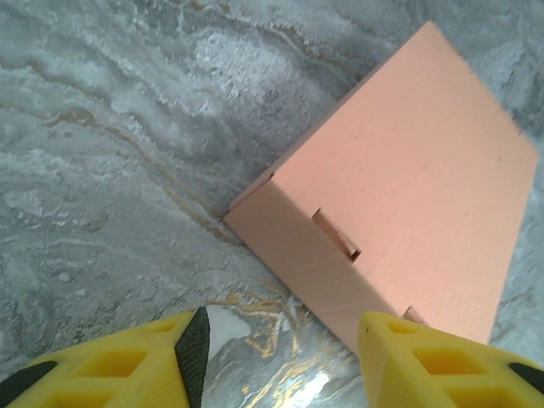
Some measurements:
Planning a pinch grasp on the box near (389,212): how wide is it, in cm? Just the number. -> 9.9
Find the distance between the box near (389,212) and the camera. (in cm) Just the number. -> 11.8
